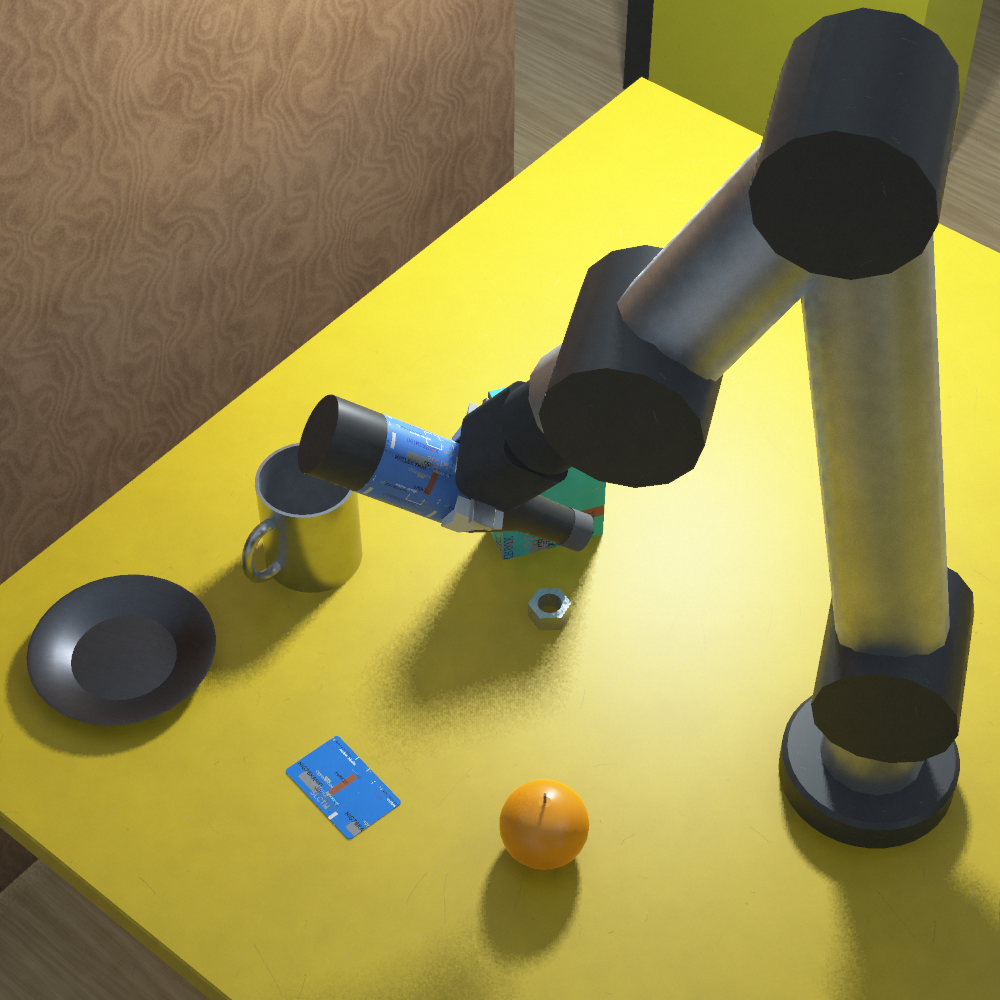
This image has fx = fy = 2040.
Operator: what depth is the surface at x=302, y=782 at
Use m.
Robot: about 1.65 meters
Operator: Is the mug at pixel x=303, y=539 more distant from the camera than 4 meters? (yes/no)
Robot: no
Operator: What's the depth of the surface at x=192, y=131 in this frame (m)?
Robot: about 1.99 meters
